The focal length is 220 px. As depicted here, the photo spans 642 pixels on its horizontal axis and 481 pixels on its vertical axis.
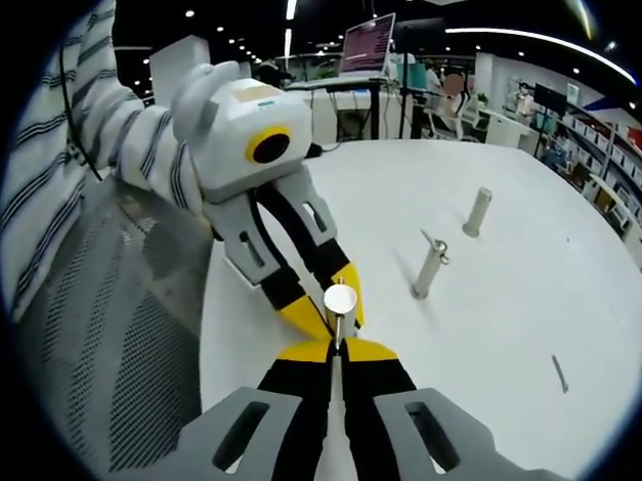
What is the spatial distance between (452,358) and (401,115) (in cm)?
203.4

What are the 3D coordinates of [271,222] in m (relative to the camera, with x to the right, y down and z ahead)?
(-0.065, -0.024, 0.284)

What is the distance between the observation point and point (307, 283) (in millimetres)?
207

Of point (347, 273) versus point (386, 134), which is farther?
point (386, 134)

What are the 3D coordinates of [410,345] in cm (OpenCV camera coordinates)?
(7.2, 8.5, 15.1)

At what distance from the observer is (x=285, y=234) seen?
26.3cm

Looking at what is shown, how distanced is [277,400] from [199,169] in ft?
0.378

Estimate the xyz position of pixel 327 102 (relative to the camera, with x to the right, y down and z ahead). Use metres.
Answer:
(0.039, -1.164, 1.571)

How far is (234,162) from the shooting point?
0.333ft

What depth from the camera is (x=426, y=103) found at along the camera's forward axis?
5.933 feet

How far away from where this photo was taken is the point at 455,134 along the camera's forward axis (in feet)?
5.577

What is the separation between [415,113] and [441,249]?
2435 millimetres

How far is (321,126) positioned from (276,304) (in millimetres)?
1874

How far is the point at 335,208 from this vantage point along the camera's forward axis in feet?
0.974

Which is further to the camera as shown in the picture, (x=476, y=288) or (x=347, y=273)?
(x=476, y=288)

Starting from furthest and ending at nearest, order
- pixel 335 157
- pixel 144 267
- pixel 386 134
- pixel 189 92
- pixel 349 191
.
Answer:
pixel 386 134
pixel 335 157
pixel 349 191
pixel 144 267
pixel 189 92

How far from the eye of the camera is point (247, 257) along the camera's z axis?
129 millimetres

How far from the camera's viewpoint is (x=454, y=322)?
0.518ft

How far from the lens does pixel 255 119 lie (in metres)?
0.088

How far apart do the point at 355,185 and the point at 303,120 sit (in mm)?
248

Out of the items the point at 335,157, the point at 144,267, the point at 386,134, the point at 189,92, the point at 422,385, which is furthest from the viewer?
the point at 386,134

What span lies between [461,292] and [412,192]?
0.189m
